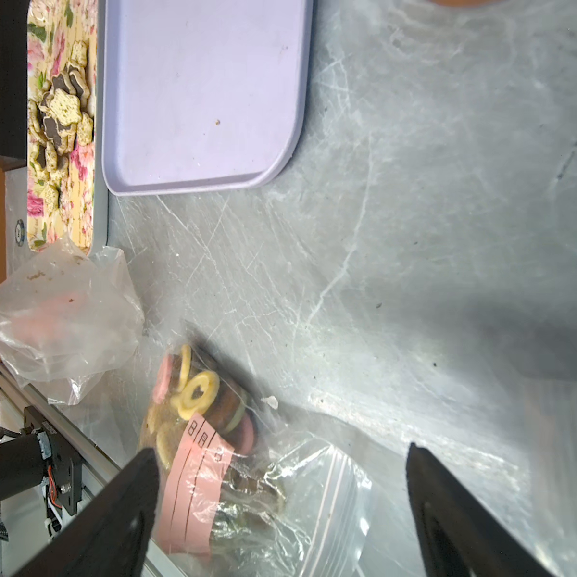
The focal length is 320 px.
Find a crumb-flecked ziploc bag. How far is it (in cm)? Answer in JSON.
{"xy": [262, 494], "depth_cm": 19.0}
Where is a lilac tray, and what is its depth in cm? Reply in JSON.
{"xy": [205, 63], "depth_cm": 22.1}
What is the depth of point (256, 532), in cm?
19.2
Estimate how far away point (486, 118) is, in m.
0.124
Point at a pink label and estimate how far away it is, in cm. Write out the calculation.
Location: (205, 453)
Edges: (179, 551), (210, 425)
Size in the image = sqrt((210 - 179)**2 + (551 - 425)**2) = 130 px
Real size ~ 7.4 cm
Distance from the camera = focal length * real size / size in the image = 320 * 7.4 / 130 = 18.2 cm
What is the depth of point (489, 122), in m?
0.123
